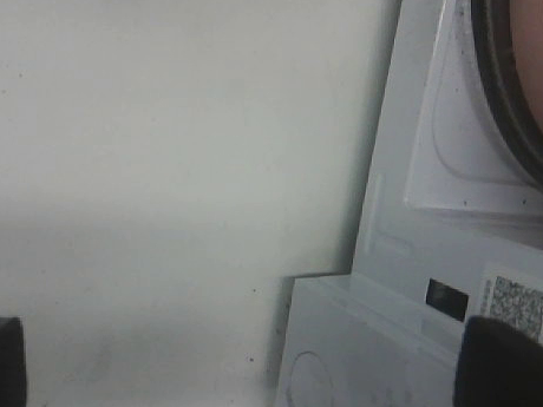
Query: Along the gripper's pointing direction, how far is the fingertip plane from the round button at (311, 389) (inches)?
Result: 5.1 inches
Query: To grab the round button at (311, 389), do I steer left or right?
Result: right
